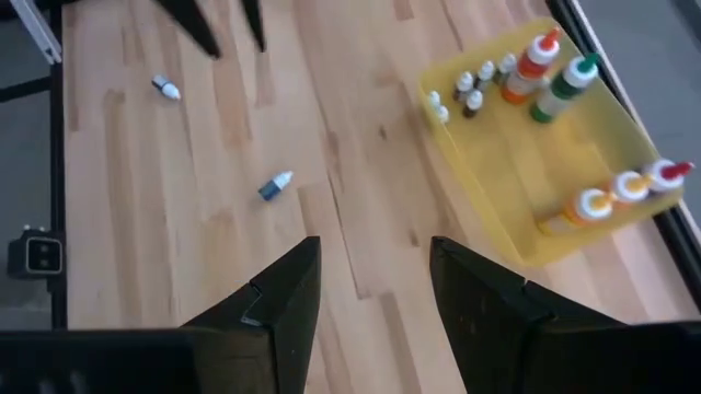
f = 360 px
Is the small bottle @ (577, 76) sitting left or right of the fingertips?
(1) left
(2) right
(2)
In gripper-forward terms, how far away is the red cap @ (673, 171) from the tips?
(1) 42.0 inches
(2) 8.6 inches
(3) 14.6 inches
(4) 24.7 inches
(2)
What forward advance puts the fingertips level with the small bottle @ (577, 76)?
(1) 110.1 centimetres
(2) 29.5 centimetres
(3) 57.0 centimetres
(2)
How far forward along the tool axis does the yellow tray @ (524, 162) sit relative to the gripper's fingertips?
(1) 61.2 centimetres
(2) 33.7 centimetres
(2)
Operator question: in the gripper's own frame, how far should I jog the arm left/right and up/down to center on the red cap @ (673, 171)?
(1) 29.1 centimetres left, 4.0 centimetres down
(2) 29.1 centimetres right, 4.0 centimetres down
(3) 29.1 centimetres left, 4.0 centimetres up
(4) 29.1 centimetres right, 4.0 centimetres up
(2)
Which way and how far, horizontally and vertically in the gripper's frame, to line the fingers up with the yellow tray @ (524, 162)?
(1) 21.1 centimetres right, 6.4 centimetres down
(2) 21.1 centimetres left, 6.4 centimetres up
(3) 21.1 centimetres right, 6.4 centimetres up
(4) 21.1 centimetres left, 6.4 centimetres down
(1)
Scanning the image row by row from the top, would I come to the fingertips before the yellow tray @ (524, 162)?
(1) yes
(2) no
(2)
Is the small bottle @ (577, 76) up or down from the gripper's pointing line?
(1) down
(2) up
(2)
